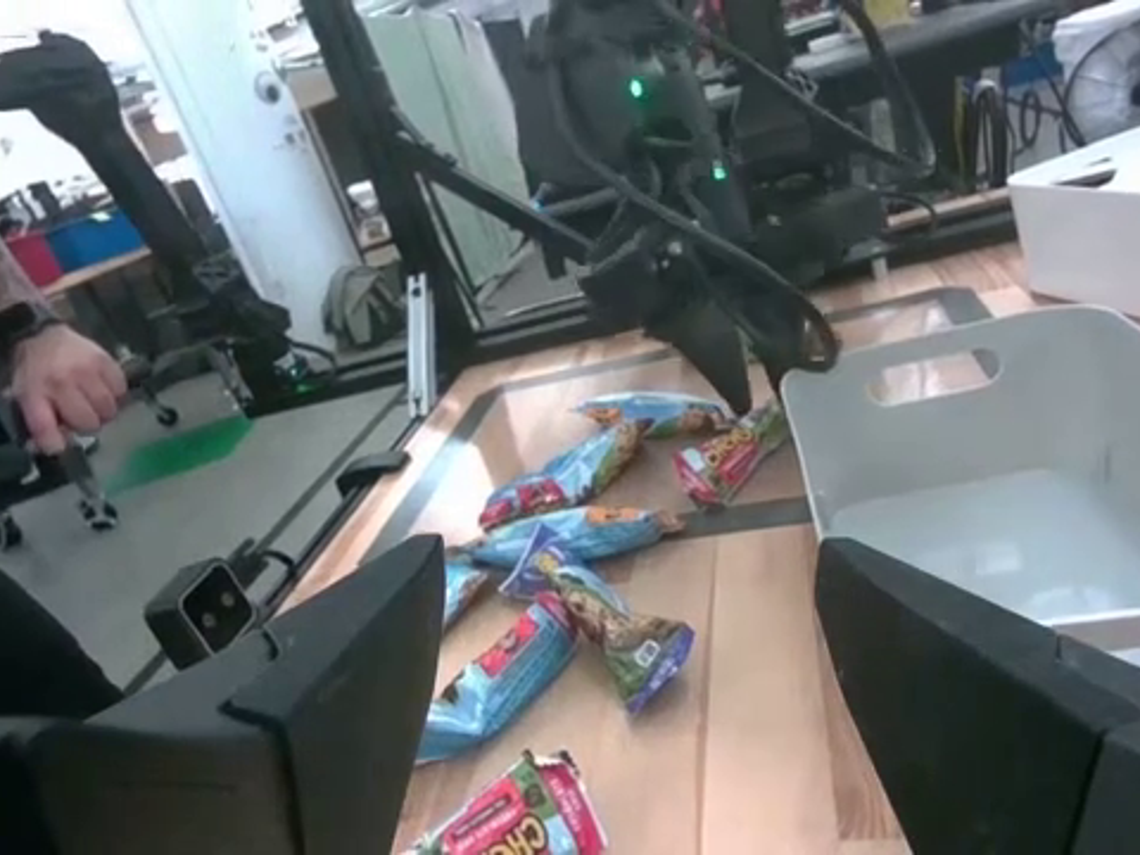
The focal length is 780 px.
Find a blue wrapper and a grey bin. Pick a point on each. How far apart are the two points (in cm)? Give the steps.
Blue wrapper: at (502, 680), depth ≈ 32.2 cm
Grey bin: at (1093, 488), depth ≈ 34.7 cm
Gap across the image ≈ 27.7 cm
Depth gap = 34.7 − 32.2 = 2.5 cm
Distance = √(gap across the image² + depth gap²) = √(27.7² + 2.5²) = 27.8 cm
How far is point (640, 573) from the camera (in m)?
0.40
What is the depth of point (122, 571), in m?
2.36
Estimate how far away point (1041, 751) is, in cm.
6.4
